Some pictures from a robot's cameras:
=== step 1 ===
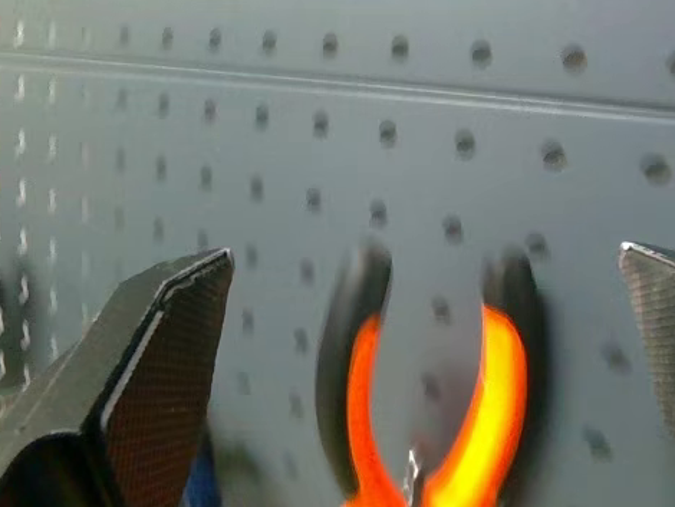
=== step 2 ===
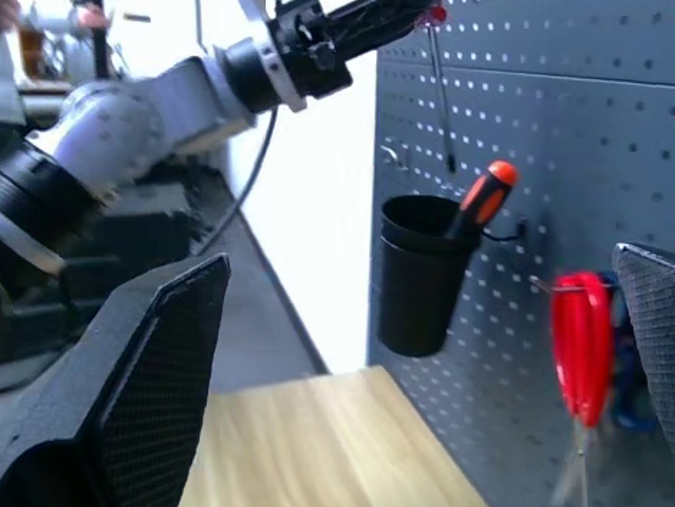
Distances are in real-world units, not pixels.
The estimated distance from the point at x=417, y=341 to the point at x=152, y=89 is 26 cm.
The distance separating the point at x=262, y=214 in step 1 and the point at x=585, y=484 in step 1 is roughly 14 cm.
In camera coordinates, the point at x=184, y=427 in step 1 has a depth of 8 cm.
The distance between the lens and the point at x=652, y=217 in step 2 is 31 cm.
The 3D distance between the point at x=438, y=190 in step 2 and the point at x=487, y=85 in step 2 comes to 14 cm.
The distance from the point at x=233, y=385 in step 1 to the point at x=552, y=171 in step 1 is 15 cm.
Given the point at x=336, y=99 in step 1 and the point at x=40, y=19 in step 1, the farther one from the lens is the point at x=40, y=19 in step 1.
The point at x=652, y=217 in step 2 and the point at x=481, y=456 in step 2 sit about 32 cm from each other.
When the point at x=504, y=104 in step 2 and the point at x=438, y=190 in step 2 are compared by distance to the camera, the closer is the point at x=504, y=104 in step 2.
